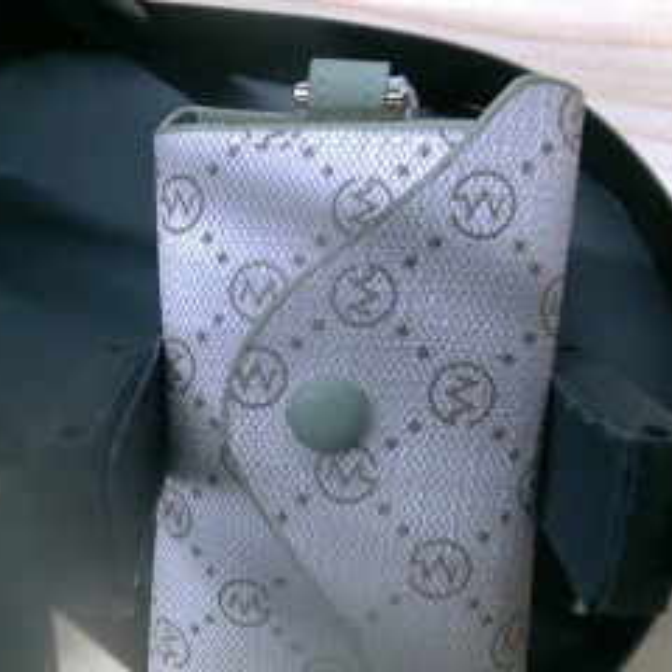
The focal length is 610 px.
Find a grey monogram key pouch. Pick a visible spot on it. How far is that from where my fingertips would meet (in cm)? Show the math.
Where the fingertips would meet: pixel (326, 382), depth ≈ 11.2 cm
Grey monogram key pouch: pixel (359, 407), depth ≈ 7.9 cm
Ahead = object depth − fingertip depth = 7.9 − 11.2 = -3.3 cm
Right of the fingertips ≈ 0.2 cm
Down from the fingertips ≈ 0.1 cm
Distance = √(ahead² + right² + down²) = √((-3.3)² + 0.2² + 0.1²) = 3.3 cm
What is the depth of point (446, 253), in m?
0.074
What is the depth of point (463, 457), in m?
0.079
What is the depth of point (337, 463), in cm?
8.2
